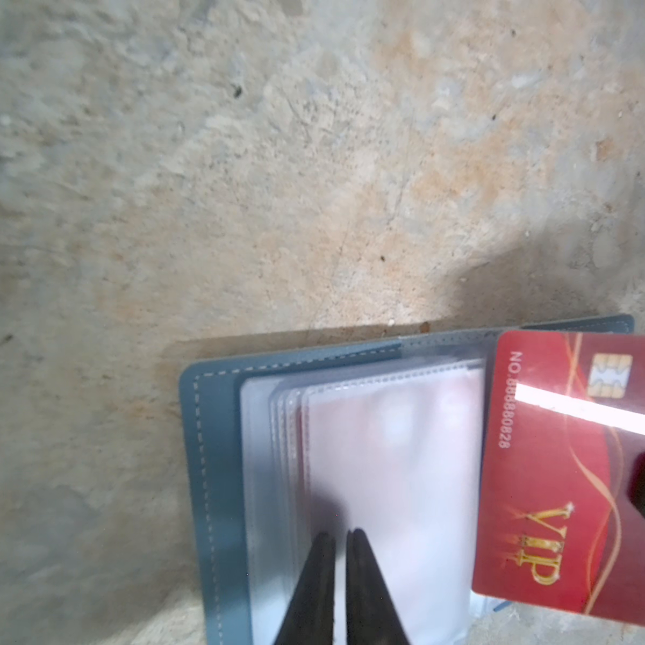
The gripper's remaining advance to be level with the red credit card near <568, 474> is 1.1 cm.
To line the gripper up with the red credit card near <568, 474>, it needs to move 6.4 cm right.
